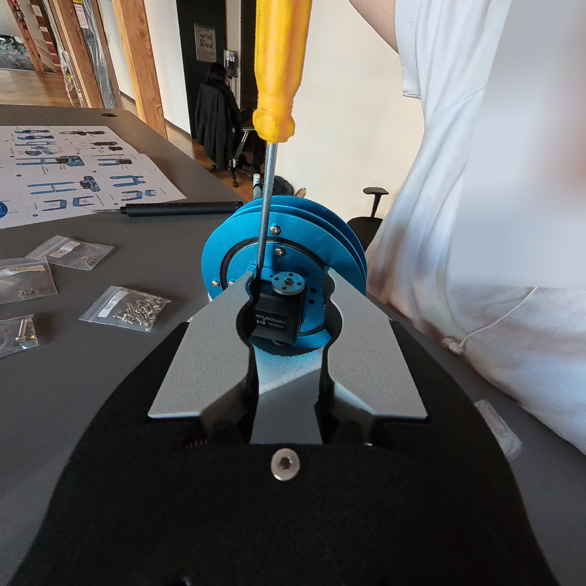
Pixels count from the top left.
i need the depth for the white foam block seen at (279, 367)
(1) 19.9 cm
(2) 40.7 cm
1
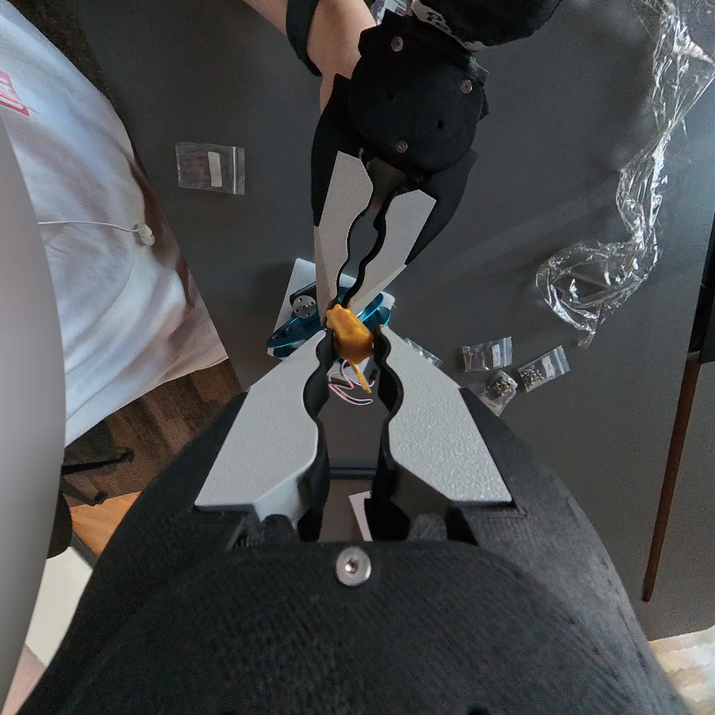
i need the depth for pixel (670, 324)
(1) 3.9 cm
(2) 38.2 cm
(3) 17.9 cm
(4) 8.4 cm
2
